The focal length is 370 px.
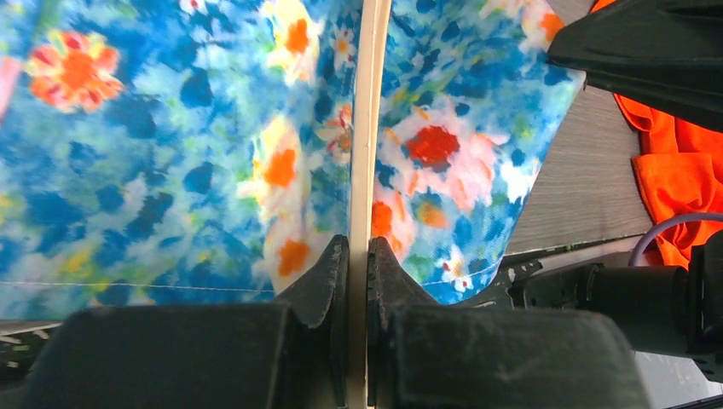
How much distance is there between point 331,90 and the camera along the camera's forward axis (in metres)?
0.175

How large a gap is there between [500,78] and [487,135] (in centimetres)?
2.6

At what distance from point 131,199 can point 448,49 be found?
0.505 feet

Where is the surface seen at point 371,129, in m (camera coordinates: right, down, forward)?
(0.004, -0.030, 0.142)

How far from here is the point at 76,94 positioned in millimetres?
113

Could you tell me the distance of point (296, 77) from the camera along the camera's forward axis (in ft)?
0.524

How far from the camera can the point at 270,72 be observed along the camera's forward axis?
0.150 meters

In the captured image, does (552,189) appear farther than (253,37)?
Yes

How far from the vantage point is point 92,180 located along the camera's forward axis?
0.382 feet

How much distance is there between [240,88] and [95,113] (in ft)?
0.159

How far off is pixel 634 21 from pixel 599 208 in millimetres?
268

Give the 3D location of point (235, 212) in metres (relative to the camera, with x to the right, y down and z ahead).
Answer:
(-0.050, 0.002, 0.147)

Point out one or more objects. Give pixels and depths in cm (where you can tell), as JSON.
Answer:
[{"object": "thin hanger bar", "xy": [368, 128]}, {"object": "skirt", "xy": [170, 136], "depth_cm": 12.9}]

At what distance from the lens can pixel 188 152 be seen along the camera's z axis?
0.133 meters

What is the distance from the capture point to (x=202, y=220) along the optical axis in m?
0.140

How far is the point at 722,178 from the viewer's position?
43.6 centimetres

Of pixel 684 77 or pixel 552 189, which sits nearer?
pixel 684 77

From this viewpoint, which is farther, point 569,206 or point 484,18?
point 569,206
